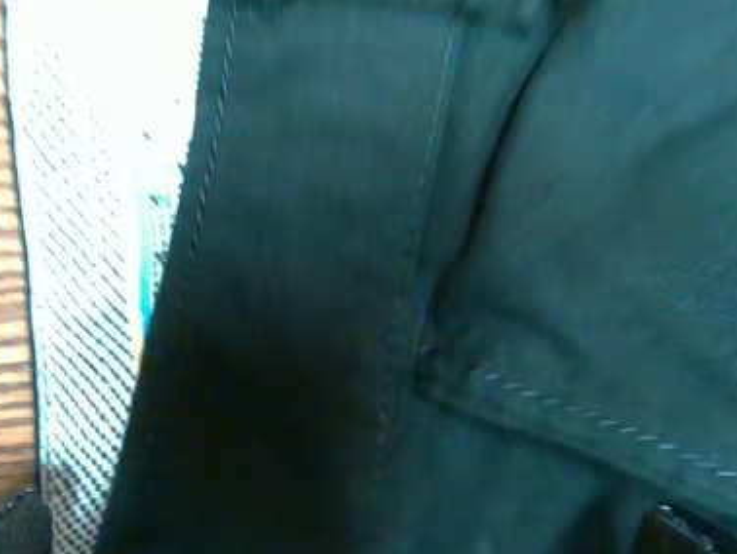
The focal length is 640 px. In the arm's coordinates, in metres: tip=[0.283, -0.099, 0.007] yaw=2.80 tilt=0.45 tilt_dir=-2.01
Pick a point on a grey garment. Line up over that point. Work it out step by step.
Grey garment: pixel (568, 277)
Where the gripper would land: (338, 496)
Error right in the image ≈ 0.040 m
Error up in the image ≈ 0.037 m
Image right, in the arm's axes = (cos(yaw), sin(yaw)) = (cos(2.80), sin(2.80)) = (-0.942, 0.335)
Image up, in the arm's axes = (-sin(yaw), cos(yaw)) = (-0.335, -0.942)
Move = error right × image right + error up × image up = 0.040 × (-0.942, 0.335) + 0.037 × (-0.335, -0.942) = (-0.050, -0.021) m
Goal = tip + move = (0.283, -0.099) + (-0.050, -0.021) = (0.233, -0.120) m
Distance to move = √((-0.050)² + (-0.021)²) = 0.054 m
Lined up before the move (within 0.02 m)? 0.054 ≥ 0.02, so no
